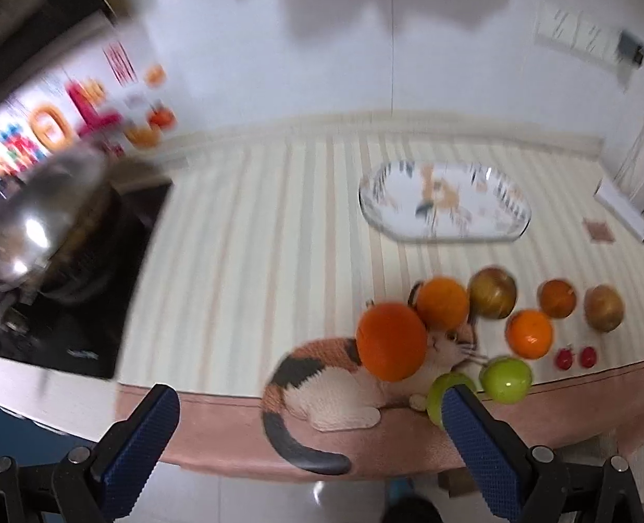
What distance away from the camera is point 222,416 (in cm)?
33.9

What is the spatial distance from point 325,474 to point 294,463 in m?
0.04

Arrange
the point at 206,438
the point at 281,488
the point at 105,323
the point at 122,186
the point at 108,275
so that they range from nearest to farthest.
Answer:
the point at 206,438
the point at 105,323
the point at 108,275
the point at 122,186
the point at 281,488

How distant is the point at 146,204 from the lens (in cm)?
56.2

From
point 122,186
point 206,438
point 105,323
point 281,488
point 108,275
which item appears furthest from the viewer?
point 281,488

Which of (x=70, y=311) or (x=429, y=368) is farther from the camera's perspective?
(x=70, y=311)

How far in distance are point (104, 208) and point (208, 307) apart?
0.25m

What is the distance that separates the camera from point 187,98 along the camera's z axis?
19.96 inches

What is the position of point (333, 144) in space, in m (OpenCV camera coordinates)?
(0.024, -0.229, 0.593)

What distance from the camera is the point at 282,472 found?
299 millimetres

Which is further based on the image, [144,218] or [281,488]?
[281,488]

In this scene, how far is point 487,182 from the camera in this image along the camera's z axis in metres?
0.49

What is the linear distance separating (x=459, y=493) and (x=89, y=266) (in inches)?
42.48

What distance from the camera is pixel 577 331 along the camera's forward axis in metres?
0.35

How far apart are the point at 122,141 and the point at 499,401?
0.81 m

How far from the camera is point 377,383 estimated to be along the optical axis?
0.35 m

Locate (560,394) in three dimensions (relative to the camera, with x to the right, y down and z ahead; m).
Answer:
(0.315, 0.162, 0.303)

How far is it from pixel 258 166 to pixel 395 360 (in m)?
0.43

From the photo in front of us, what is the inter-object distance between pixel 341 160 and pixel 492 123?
328 millimetres

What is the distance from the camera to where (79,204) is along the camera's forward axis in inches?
14.05

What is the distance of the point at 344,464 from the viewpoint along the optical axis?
29.8 cm

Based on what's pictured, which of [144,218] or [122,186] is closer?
[144,218]

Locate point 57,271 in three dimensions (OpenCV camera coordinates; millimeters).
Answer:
(-396, 4, 359)
